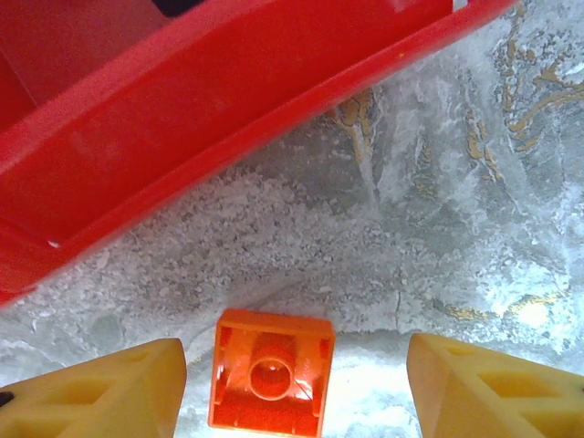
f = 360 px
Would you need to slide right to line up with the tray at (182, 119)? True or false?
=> False
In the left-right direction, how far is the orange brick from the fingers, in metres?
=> Left: 0.007 m
